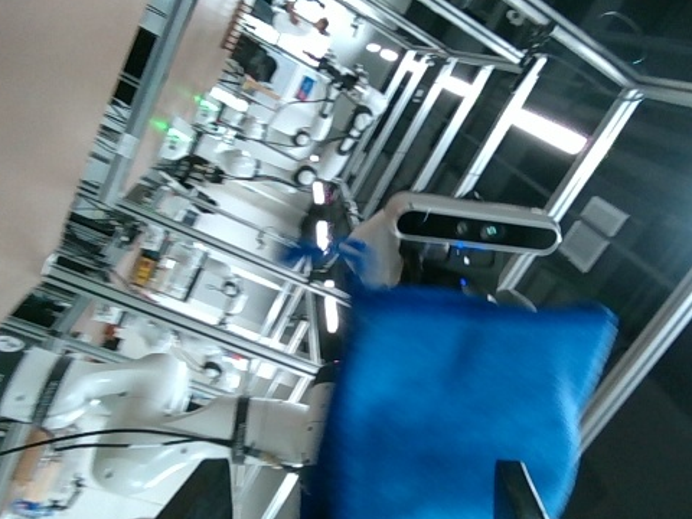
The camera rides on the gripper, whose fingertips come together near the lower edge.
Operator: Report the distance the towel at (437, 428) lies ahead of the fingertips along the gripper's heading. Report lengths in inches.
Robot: 0.9 inches.
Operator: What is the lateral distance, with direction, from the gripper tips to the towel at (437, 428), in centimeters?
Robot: Right 2.3 centimeters.
